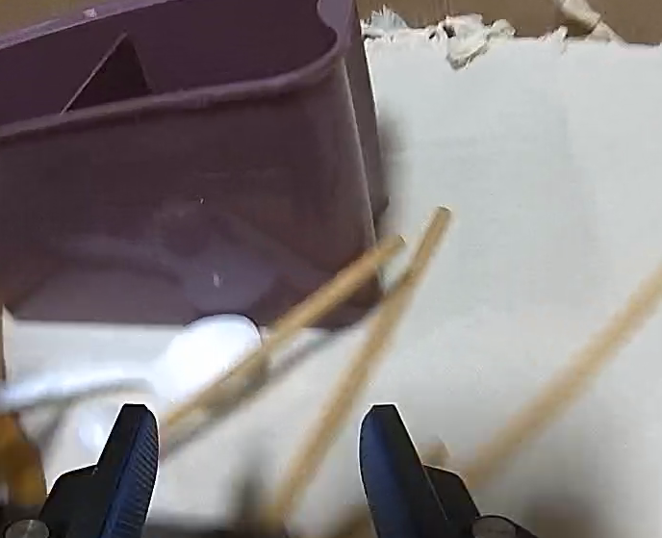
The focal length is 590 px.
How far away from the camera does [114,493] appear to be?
0.275 feet

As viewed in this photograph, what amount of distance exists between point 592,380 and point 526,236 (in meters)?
0.067

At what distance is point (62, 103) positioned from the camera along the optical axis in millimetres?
236

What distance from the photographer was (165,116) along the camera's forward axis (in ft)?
0.500

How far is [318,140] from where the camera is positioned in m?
0.158

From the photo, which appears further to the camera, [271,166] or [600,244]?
[600,244]

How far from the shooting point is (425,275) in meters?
0.225

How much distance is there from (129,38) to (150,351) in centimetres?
12.6

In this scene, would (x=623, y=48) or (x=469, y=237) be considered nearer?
(x=469, y=237)

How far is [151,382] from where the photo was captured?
217mm

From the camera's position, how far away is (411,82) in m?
0.298

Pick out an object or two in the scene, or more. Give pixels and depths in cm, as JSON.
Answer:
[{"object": "chopsticks", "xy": [357, 372], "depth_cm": 20.4}, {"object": "white spoon", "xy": [203, 353], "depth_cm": 21.9}]

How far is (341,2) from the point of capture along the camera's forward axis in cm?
16.4

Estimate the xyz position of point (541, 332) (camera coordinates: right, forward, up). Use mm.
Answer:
(74, 199, -22)

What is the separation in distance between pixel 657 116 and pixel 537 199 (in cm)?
8.6

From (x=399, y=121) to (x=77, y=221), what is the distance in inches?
6.41

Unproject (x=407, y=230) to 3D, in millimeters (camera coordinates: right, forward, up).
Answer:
(31, 241, 16)

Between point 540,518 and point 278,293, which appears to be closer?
point 540,518
